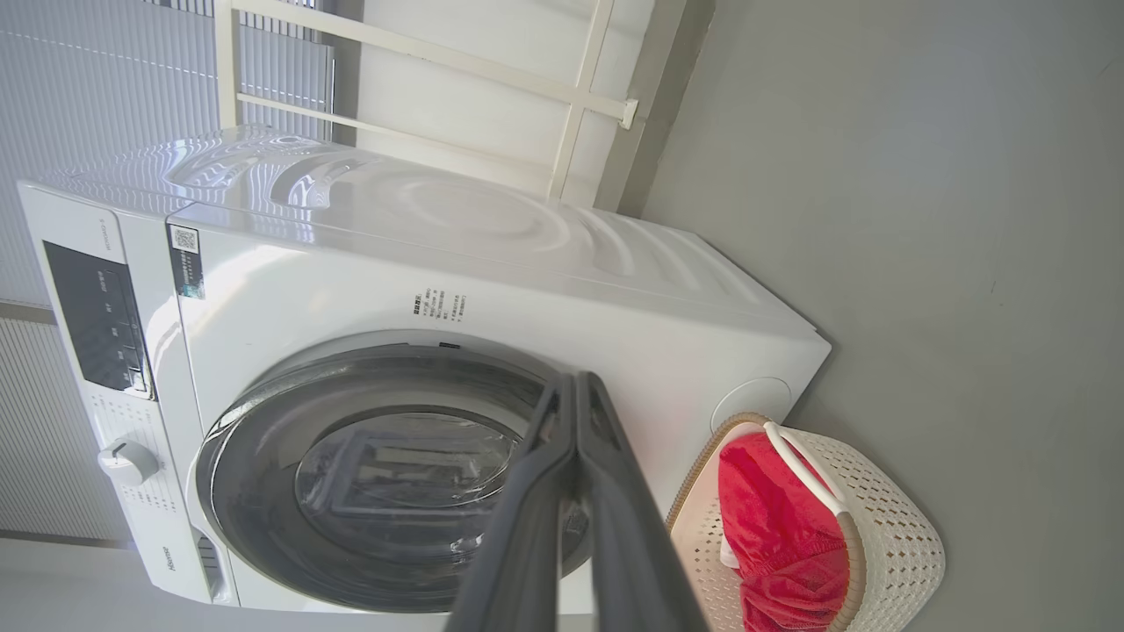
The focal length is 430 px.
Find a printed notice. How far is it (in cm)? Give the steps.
Position in the image: (439, 305)
Edge pixels: (415, 300), (464, 308)
Apparent size = √((464 - 415)² + (308 - 300)²) = 50 px
Actual size ≈ 4.6 cm
Depth = focal length · actual size / apparent size = 430 · 4.6 / 50 = 39.6 cm
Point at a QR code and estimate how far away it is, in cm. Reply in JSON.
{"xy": [185, 235], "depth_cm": 34.0}
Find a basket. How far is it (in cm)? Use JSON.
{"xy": [896, 551], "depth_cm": 29.8}
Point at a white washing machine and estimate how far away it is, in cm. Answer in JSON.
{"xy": [329, 301], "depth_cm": 39.0}
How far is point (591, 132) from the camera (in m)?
1.186
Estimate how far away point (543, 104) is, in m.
1.124
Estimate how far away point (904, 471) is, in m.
0.410
